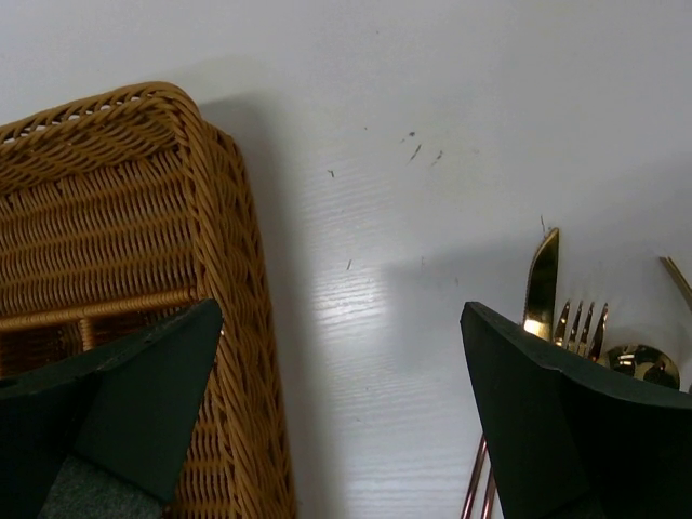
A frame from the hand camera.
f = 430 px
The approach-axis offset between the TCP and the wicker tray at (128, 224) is 13.6 cm.
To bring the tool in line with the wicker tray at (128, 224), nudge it left.
